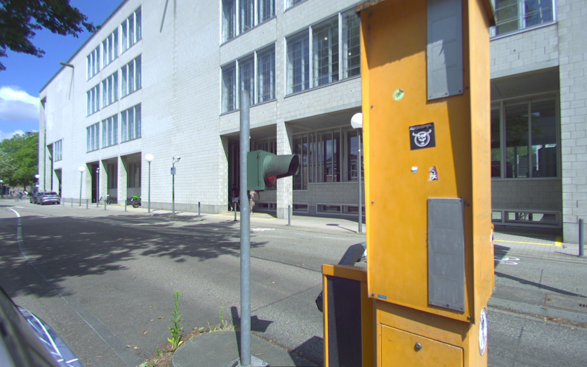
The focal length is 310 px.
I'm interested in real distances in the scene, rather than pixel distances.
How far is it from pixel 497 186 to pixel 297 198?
974cm

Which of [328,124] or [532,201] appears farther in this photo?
[328,124]

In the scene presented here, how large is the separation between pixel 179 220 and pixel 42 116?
2257 inches

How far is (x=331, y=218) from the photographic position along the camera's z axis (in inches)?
577

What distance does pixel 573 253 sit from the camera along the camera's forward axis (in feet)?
22.3

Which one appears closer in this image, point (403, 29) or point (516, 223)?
point (403, 29)

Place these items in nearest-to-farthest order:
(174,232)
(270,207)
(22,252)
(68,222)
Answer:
(22,252) < (174,232) < (68,222) < (270,207)

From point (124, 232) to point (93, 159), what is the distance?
30.0 metres

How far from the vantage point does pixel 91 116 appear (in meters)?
35.5

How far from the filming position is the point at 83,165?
36.9 m

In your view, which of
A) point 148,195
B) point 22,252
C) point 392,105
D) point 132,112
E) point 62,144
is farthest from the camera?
point 62,144

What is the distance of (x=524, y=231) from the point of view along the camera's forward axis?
1009cm

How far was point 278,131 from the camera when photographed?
15.3 m

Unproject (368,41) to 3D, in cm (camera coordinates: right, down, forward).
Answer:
(28, -49, 109)

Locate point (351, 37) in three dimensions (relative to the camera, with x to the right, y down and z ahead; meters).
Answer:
(0.24, -0.54, 1.16)

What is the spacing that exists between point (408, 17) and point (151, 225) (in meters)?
13.0

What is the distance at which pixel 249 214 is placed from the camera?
1798cm

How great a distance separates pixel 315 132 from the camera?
17.7m

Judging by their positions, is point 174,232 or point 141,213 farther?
point 141,213

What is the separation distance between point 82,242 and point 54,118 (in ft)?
170

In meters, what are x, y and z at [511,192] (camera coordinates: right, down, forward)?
(8.10, 0.36, 11.11)

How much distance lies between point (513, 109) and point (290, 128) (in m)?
10.2

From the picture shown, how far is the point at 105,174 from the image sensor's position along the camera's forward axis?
3336 cm
